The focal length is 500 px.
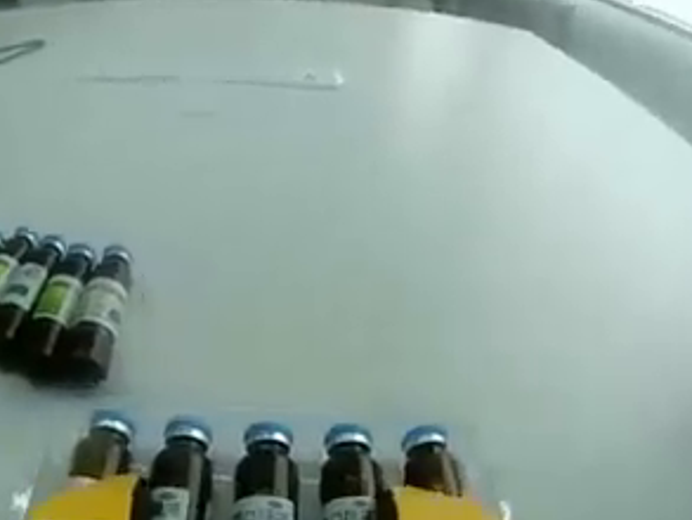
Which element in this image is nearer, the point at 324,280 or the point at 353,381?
the point at 353,381

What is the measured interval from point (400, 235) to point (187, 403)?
0.15 meters

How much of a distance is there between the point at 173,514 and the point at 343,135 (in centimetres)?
31.2

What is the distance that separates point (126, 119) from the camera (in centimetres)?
36.2

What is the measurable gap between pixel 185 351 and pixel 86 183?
0.16 m

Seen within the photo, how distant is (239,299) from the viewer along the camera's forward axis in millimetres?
212

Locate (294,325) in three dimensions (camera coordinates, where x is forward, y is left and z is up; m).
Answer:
(0.204, 0.021, -0.027)

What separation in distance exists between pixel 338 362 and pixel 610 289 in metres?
0.16

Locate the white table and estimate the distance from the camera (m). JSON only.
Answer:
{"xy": [445, 232], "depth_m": 0.274}

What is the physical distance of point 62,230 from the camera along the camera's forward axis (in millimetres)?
236

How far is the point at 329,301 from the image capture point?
0.714 ft

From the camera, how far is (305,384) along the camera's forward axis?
0.590ft

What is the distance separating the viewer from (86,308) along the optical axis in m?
0.17

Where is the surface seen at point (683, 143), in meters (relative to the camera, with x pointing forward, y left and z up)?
(0.508, -0.426, 0.139)

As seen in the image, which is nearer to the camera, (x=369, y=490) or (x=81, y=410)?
(x=369, y=490)

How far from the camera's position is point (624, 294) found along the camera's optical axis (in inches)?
9.70

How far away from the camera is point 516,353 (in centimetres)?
20.4

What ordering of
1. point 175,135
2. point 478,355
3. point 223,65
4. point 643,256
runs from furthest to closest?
point 223,65 > point 175,135 > point 643,256 > point 478,355
